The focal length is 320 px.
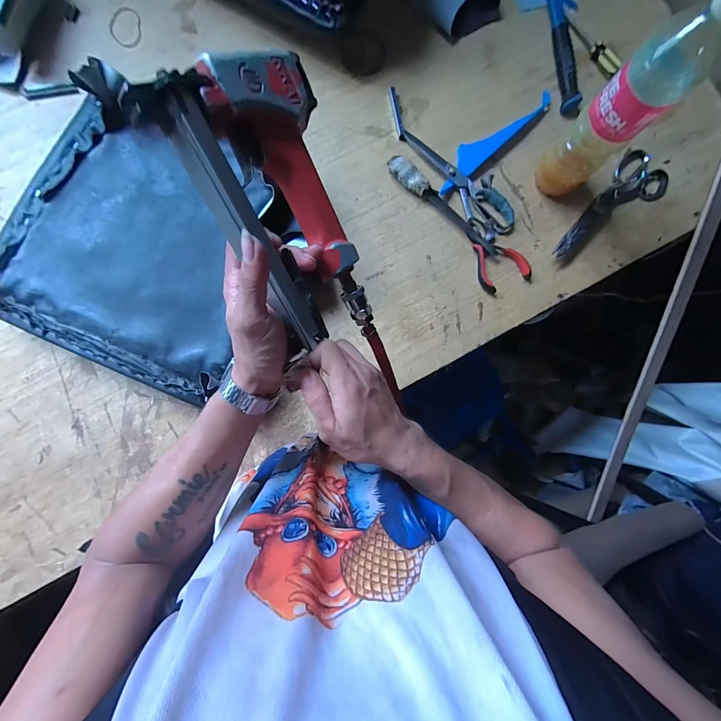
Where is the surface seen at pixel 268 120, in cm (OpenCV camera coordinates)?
(-6.7, -17.5, 23.1)

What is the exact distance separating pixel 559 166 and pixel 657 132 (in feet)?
0.759

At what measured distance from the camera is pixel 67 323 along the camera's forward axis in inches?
18.14

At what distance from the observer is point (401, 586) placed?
0.200 metres

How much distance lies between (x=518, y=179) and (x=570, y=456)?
3.562 feet

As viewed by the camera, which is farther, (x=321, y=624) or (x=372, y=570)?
(x=372, y=570)

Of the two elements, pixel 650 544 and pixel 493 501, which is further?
pixel 650 544

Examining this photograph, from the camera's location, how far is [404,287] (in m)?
0.534

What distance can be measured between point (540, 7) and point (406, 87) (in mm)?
273

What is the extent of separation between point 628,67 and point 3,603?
112.8cm

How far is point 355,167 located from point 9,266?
21.33 inches

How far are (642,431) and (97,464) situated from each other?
1.336 m

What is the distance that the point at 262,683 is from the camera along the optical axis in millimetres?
151

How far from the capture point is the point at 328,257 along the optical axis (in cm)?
27.6

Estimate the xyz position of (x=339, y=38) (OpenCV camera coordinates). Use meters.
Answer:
(-0.037, -0.559, 0.550)

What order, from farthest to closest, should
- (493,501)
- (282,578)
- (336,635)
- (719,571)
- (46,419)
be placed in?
(719,571), (46,419), (493,501), (282,578), (336,635)

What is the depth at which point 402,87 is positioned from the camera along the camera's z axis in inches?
21.44

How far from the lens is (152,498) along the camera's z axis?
0.858 ft

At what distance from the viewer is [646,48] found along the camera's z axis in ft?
1.112

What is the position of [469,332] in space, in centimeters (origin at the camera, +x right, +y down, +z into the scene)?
(18.4, -4.8, 53.5)

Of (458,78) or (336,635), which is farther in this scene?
(458,78)

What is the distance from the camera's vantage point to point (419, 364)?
0.535 metres

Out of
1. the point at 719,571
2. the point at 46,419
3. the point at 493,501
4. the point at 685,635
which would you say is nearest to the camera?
the point at 493,501
